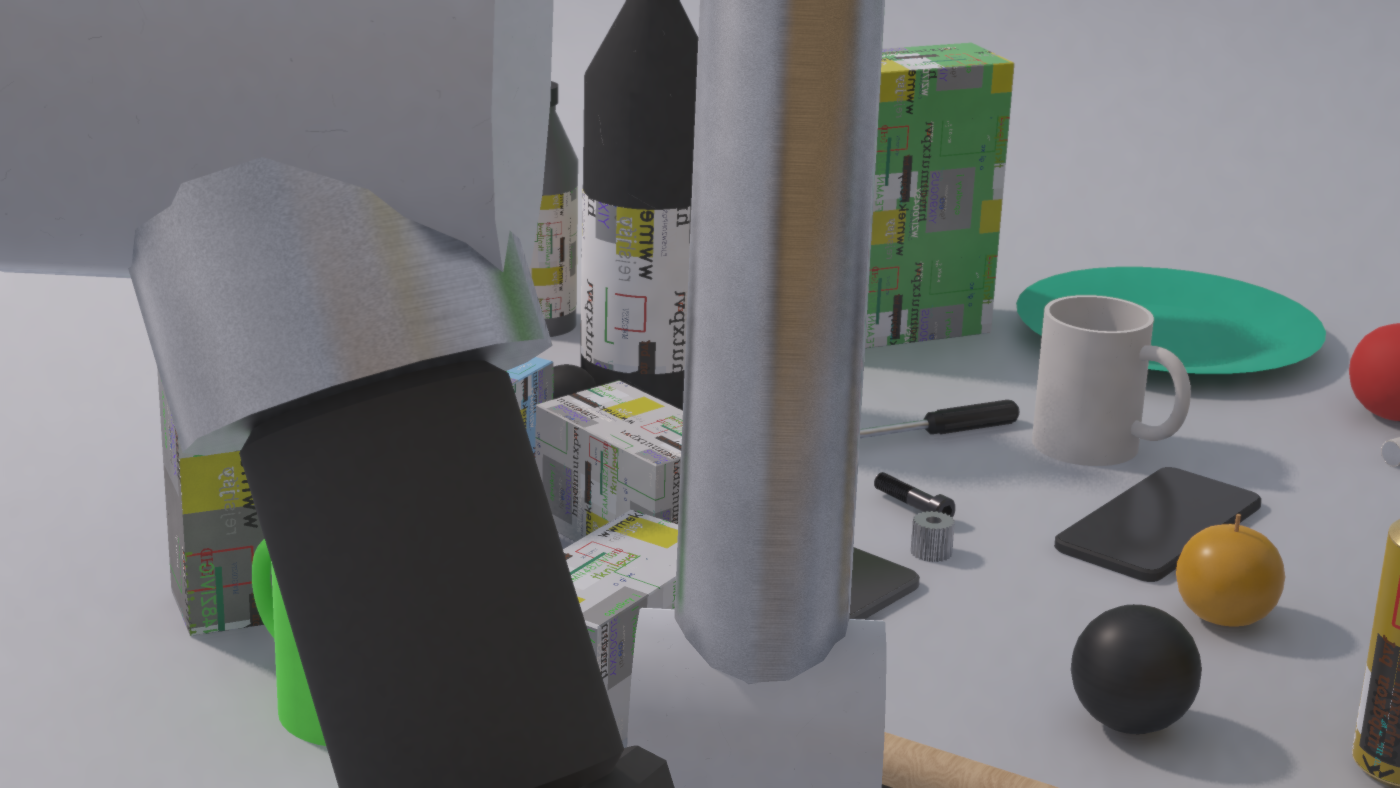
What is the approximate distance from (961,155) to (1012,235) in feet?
0.998

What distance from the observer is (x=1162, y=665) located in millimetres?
1136

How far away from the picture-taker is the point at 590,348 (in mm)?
1520

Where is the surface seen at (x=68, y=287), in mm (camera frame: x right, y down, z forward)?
(-488, -82, 1741)

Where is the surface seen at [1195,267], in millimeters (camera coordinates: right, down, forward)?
(412, -105, 1874)

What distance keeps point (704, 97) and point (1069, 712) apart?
48.4 centimetres

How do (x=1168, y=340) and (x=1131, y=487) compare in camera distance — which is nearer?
(x=1131, y=487)

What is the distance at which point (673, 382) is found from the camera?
4.970 feet

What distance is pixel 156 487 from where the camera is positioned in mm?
1411

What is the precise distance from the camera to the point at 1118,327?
4.980ft

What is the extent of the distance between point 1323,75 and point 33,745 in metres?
1.795

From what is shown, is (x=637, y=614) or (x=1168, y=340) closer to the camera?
(x=637, y=614)

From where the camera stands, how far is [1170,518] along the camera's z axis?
1.398 m

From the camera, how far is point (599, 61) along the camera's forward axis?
57.26 inches

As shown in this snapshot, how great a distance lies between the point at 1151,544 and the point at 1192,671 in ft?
0.738

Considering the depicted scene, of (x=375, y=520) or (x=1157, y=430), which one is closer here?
(x=375, y=520)

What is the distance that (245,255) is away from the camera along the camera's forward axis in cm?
38.3
